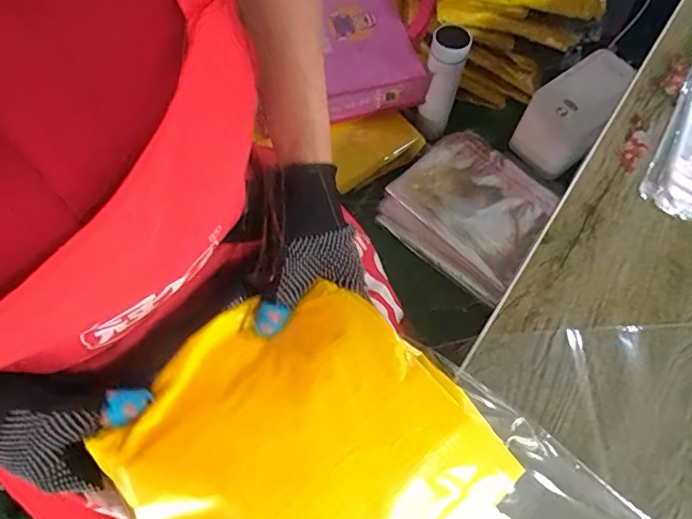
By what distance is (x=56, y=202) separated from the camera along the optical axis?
8.23 inches

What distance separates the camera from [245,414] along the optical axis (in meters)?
0.308

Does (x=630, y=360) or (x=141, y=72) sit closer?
(x=141, y=72)

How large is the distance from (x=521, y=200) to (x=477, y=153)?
0.397 ft

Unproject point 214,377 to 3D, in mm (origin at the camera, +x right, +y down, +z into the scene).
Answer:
(-82, 73, 326)

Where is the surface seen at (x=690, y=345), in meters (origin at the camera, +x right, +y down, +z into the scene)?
(0.263, 0.065, 0.400)

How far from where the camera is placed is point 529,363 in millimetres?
384

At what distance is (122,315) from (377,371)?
0.160m

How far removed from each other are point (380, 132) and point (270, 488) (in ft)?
2.508

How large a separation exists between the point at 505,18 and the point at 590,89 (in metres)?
0.217

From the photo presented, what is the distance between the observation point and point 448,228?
92.0cm

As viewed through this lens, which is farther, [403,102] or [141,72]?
[403,102]

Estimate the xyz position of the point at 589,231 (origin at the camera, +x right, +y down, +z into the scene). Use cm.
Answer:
(20.6, -2.4, 44.4)

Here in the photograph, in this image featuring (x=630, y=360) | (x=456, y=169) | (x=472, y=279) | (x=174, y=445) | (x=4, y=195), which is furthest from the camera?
(x=456, y=169)

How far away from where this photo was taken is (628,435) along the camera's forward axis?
36.6 centimetres

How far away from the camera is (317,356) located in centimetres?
33.0

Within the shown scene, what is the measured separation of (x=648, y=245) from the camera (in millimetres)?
438

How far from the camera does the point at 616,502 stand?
12.84 inches

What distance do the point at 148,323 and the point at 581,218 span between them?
358mm

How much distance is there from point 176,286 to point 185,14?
0.176m

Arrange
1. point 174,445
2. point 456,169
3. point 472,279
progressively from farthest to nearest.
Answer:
point 456,169, point 472,279, point 174,445

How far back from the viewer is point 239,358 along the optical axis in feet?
1.099

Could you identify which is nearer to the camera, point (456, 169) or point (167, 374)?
point (167, 374)
